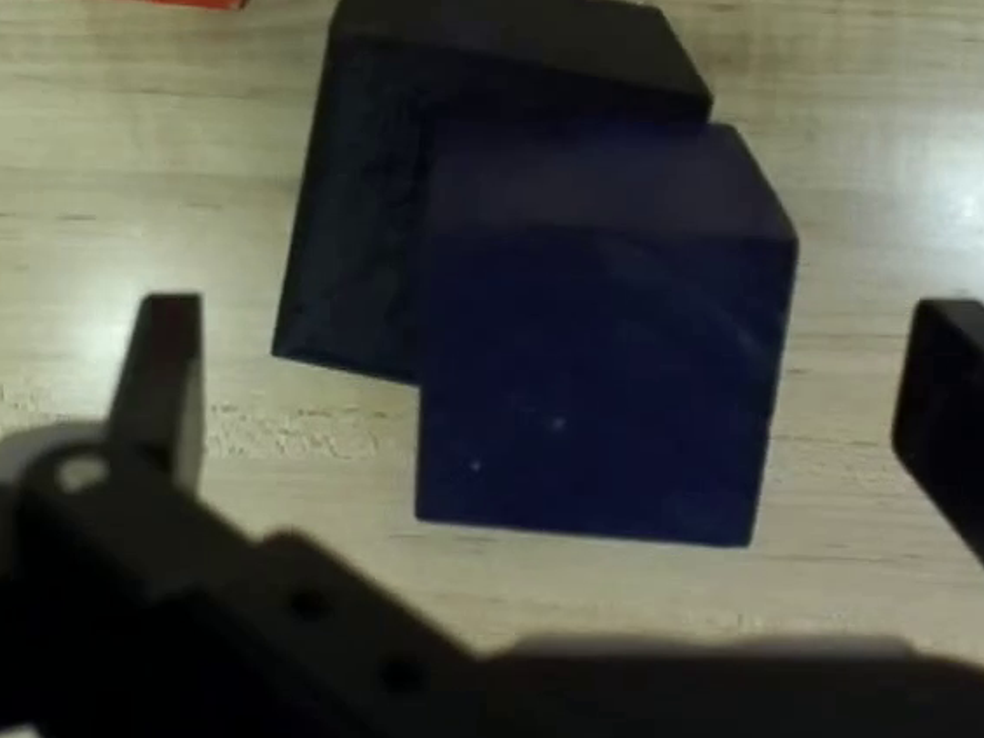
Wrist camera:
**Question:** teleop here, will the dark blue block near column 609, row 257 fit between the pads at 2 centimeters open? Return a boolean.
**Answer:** false

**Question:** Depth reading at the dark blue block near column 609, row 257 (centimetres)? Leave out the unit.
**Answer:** 17.3

